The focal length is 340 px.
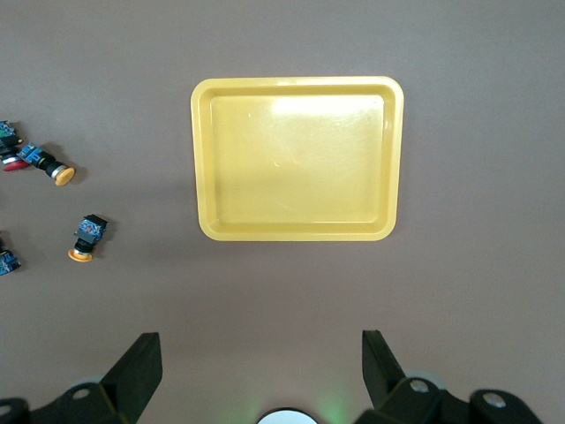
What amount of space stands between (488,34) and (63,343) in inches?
37.38

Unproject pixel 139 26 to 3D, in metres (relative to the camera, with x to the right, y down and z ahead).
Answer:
(-0.229, -0.297, 0.536)

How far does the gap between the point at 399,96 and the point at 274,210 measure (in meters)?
0.273

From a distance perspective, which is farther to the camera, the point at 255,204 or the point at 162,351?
the point at 162,351

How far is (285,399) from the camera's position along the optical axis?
70.0 cm

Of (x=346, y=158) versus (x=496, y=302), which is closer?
(x=346, y=158)

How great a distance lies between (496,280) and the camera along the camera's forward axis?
0.615 m

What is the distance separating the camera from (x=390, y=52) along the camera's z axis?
0.530 m

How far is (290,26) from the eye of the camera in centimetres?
52.7

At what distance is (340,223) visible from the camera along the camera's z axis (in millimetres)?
602

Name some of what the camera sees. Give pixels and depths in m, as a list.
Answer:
- yellow tray [201, 158]: 0.560 m
- yellow buttons [49, 165]: 0.569 m

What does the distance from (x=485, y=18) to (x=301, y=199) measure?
39.5 cm

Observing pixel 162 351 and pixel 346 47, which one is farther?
pixel 162 351

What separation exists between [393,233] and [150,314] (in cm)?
48.5

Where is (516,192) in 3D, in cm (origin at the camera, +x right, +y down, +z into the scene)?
(39.4, -3.6, 57.5)

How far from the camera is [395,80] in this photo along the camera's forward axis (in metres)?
0.523

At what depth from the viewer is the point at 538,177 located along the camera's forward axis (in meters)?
0.567

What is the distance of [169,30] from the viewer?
536mm
